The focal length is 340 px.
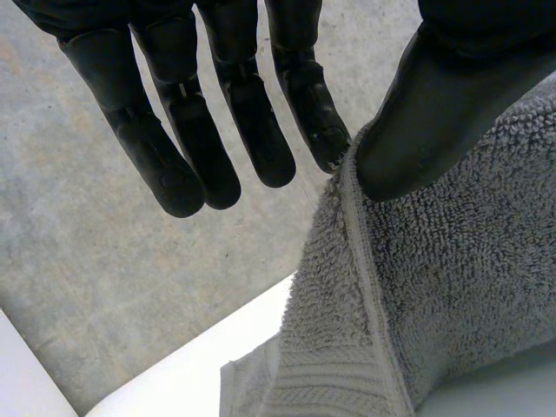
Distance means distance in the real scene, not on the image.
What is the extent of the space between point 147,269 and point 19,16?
48.2 cm

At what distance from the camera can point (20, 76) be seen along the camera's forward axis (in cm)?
57.3

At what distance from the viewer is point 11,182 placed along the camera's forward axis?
1.871ft

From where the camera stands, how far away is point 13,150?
1.872 ft

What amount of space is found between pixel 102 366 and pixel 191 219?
1.001ft

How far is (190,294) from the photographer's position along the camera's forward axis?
2.094 ft

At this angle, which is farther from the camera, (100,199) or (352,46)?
(352,46)

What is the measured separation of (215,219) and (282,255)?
0.493ft

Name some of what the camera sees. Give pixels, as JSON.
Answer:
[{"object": "towel", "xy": [452, 287]}]

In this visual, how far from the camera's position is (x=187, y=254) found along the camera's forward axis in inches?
25.08

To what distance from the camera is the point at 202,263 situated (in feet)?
2.11

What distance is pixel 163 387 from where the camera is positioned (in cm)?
50.6

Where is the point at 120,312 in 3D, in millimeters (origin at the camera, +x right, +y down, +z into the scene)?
(-286, 182, 611)

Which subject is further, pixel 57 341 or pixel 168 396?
pixel 57 341

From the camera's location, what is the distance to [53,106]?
58.5 centimetres

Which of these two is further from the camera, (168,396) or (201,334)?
(201,334)

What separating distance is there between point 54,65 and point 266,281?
1.774ft

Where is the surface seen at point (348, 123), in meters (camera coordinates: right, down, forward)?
(0.146, -0.183, 0.713)
